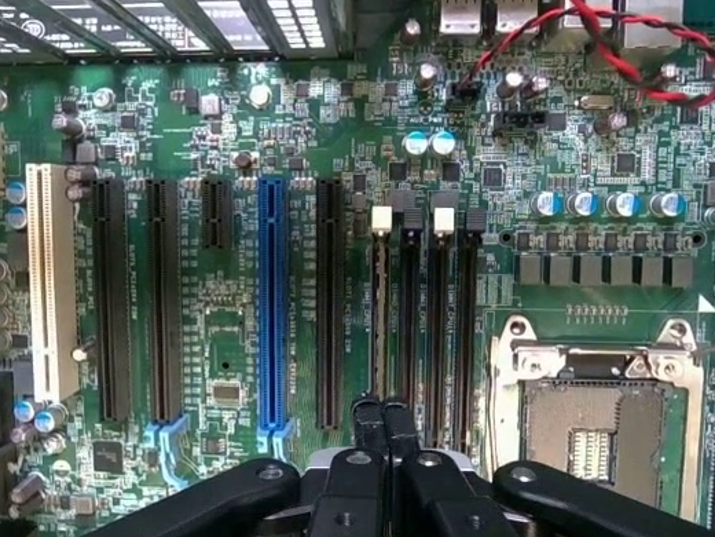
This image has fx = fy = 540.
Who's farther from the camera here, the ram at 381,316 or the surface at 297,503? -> ram at 381,316
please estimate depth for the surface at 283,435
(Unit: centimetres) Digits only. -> 19.2
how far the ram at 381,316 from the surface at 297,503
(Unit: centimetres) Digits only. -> 10.1
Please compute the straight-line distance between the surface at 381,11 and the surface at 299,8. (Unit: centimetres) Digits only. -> 5.4
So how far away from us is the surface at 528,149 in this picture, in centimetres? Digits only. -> 19.3
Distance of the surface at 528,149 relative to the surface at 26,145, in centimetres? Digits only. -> 18.5
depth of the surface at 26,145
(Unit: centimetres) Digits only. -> 19.5
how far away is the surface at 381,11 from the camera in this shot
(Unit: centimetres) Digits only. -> 18.6
